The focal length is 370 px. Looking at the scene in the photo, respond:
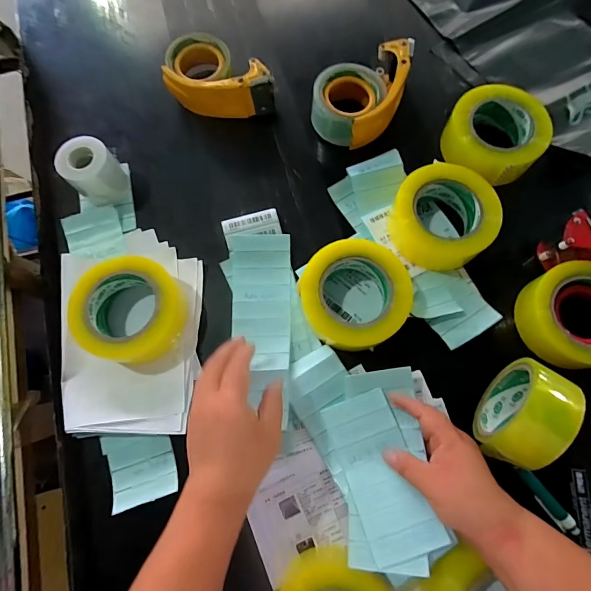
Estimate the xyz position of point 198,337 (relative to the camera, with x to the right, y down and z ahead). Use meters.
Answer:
(-0.123, 0.054, 0.471)

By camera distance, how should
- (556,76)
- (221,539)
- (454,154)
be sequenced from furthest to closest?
1. (556,76)
2. (454,154)
3. (221,539)

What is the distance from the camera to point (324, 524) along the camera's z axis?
0.406 meters

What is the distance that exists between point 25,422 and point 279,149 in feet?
1.600

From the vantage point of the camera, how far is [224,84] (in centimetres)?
51.1

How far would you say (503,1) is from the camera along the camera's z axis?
1.925ft

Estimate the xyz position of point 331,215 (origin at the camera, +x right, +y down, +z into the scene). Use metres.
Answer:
(0.051, -0.112, 0.517)

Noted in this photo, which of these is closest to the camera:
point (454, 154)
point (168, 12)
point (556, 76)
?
point (454, 154)

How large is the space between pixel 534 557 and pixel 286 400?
0.845 feet

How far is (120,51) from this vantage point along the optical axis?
624 mm

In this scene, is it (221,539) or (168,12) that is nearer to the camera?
(221,539)

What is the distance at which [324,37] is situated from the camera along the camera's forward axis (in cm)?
62.2

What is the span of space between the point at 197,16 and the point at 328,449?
28.29 inches

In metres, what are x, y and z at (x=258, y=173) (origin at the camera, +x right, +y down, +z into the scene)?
(-0.054, -0.179, 0.539)

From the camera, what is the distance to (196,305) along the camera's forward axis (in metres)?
0.484

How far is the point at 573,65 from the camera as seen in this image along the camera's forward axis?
578 millimetres

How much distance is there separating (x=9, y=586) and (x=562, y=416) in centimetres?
53.4

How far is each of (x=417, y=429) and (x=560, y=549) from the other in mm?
146

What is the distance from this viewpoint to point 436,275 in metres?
0.493

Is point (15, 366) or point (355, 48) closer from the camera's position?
point (15, 366)

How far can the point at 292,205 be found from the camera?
0.522 m

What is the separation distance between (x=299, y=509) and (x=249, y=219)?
1.183ft
